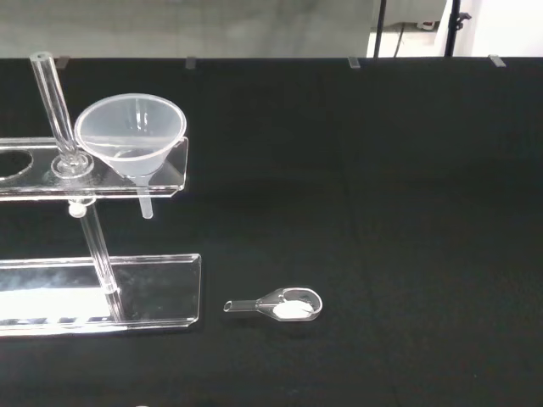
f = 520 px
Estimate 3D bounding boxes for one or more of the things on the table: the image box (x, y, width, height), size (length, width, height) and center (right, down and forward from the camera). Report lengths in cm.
- clear glass scoop: [224, 287, 98, 34]; [10.4, 3.0, 1.6]; [0.2, 11.4, 56.4] cm

